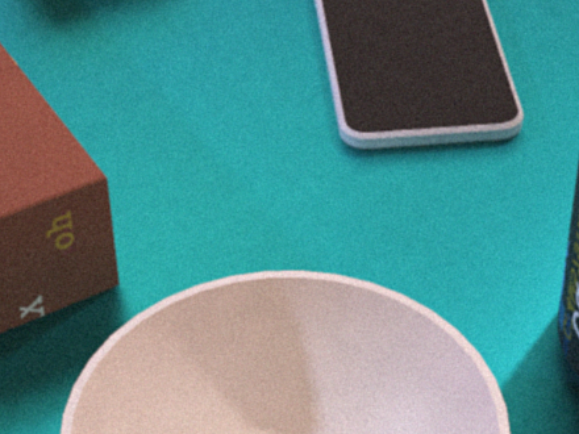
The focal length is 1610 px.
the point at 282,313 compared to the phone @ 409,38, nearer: The point at 282,313
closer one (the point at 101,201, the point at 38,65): The point at 101,201
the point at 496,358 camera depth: 22.1 inches
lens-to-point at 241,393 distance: 21.1 inches
